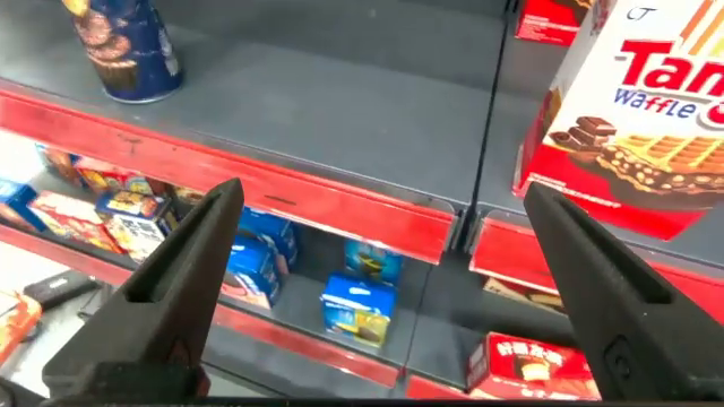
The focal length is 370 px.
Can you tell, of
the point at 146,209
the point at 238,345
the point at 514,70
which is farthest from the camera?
the point at 238,345

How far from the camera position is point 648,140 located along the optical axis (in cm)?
19.0

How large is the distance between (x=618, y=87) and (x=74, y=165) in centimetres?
78.6

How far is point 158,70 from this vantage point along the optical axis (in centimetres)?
29.9

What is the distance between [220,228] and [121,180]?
653 millimetres

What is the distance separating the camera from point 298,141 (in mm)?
294

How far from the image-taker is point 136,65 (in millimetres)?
286

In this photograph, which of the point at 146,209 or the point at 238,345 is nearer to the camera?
the point at 146,209

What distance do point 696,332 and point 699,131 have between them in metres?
0.159

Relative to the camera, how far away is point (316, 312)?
0.619m

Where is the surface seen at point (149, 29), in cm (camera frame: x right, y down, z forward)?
(-16.0, -13.2, 27.8)

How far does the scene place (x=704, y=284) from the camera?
8.68 inches

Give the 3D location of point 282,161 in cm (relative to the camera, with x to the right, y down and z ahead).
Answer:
(-6.1, -3.3, 28.7)

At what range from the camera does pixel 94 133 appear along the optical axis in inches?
12.25

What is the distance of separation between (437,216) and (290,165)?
0.119 m

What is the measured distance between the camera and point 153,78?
30.0 centimetres

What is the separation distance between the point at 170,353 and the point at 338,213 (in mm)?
206

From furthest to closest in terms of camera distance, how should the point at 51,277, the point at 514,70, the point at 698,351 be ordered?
the point at 51,277 > the point at 514,70 > the point at 698,351

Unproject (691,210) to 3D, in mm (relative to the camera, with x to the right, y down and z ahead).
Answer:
(191, 4, 210)

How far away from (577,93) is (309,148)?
184 millimetres

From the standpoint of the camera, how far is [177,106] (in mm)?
313

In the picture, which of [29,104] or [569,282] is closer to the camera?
[569,282]

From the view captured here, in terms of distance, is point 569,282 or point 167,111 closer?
point 569,282
